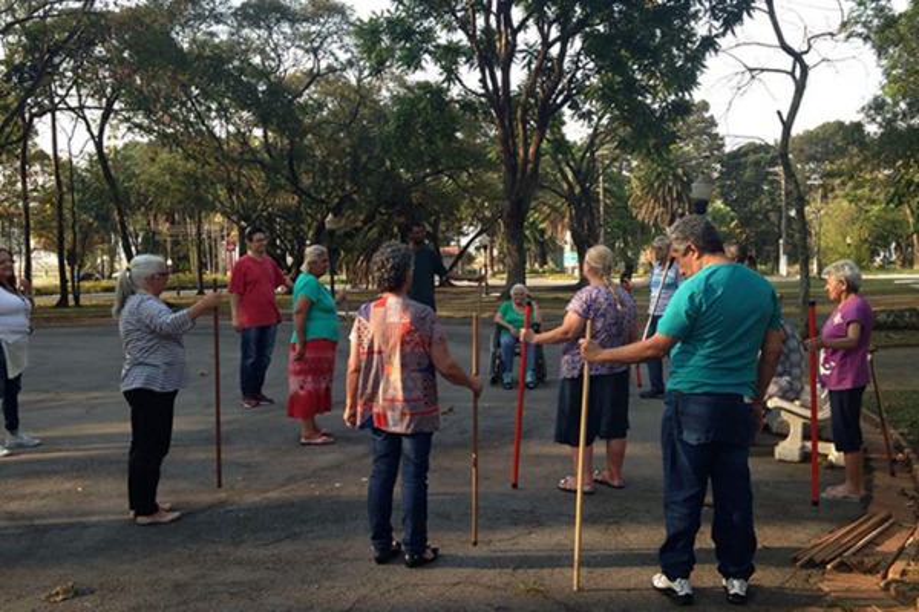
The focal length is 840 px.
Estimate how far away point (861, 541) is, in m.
4.762
